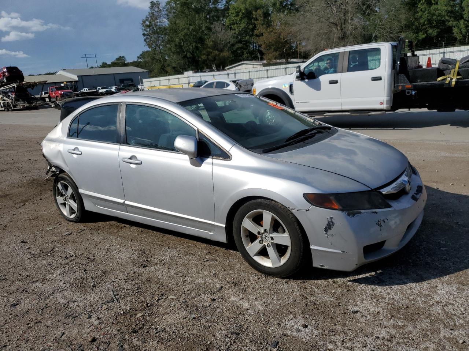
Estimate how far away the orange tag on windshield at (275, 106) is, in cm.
461.7
